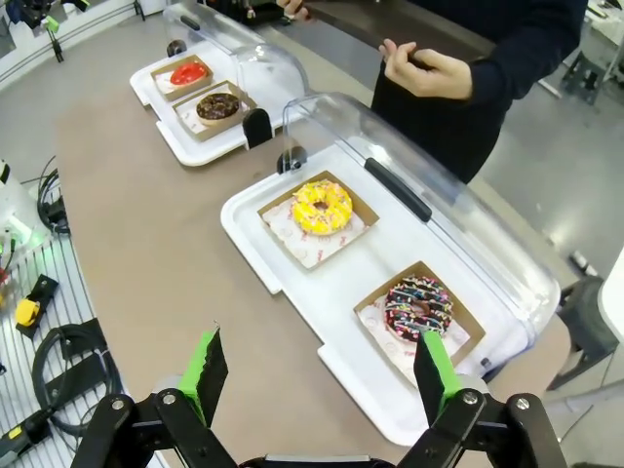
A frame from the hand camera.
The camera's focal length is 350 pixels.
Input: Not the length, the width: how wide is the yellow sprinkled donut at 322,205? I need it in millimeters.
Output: Close to 94 mm.
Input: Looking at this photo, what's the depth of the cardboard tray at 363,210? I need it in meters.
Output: Somewhere near 0.550 m.
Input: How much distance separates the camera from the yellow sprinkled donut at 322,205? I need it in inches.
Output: That's 21.7 in.
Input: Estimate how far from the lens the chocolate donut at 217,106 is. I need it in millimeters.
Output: Estimated at 685 mm.
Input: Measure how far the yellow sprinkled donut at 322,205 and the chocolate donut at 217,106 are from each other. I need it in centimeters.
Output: Straight line: 33.7 cm.
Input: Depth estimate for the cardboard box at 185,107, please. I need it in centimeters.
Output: Somewhere near 70.3 cm.
